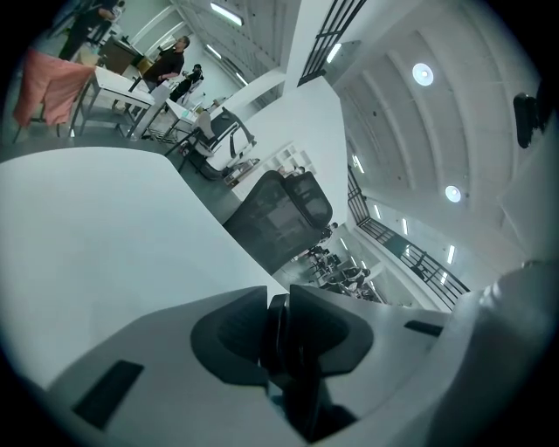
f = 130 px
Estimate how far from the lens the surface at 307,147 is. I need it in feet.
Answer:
The range from the camera to the surface at 307,147 is 10.3 feet.
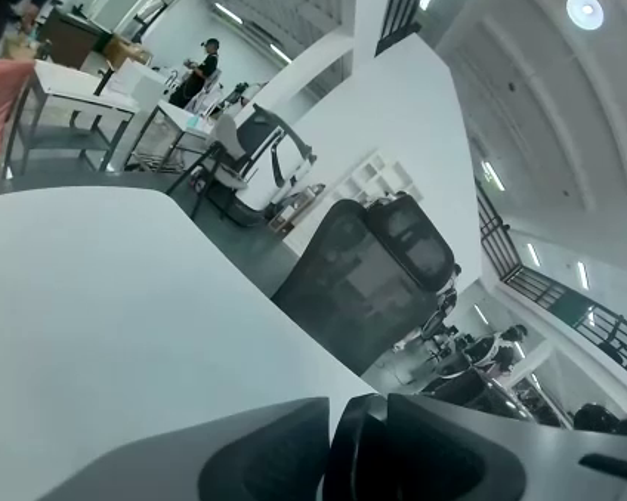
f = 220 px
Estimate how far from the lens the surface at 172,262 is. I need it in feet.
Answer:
The range from the camera to the surface at 172,262 is 1.1 feet.
